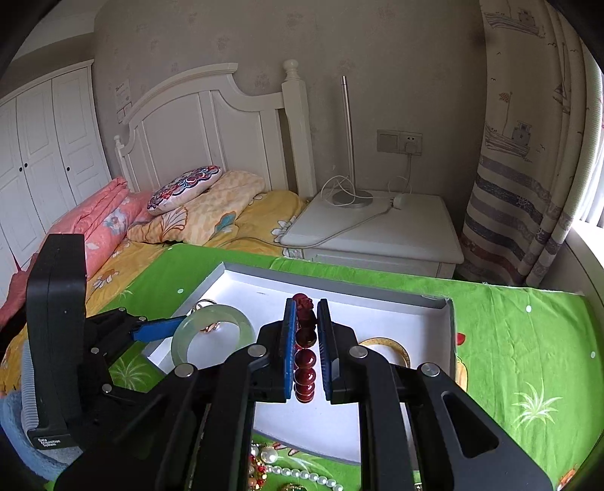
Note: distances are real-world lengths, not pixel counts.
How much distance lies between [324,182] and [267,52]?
0.635 meters

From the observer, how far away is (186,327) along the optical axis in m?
0.181

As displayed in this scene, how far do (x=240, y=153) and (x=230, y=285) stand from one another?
0.842 meters

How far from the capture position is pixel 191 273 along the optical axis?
346mm

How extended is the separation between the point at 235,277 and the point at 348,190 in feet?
2.215

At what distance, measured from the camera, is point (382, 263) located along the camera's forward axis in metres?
0.603

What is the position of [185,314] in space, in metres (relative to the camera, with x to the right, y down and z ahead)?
(-0.144, 0.078, 0.248)

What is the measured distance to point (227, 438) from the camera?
1.56 inches

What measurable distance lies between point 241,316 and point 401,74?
0.883 m

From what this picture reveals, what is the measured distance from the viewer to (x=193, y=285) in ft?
1.055

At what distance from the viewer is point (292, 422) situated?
156mm

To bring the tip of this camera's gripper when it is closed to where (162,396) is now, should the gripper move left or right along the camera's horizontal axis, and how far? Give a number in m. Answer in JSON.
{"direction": "left", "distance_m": 0.044}

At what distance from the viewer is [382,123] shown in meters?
0.735

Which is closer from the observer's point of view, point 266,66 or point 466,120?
point 466,120

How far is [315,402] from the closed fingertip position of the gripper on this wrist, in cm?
10.3

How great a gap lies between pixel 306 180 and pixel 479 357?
87.2cm

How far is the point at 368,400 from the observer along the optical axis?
2.11 inches

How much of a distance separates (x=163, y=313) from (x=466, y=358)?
0.376 m

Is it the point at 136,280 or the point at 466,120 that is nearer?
the point at 136,280

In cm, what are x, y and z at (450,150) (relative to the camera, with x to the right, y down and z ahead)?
(54.6, -37.2, 68.5)

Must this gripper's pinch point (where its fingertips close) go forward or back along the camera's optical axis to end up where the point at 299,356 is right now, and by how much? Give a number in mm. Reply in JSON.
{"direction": "back", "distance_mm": 18}

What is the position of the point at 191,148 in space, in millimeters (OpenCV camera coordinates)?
(-591, -533, 1035)

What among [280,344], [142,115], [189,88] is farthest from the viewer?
[142,115]

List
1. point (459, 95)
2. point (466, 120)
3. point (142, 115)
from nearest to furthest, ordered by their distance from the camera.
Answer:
point (459, 95)
point (466, 120)
point (142, 115)

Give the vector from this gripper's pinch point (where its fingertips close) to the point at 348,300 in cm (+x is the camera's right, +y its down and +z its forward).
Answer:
(4.8, 2.0, 12.3)

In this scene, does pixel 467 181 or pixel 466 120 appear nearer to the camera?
pixel 466 120

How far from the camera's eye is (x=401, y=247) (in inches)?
22.49
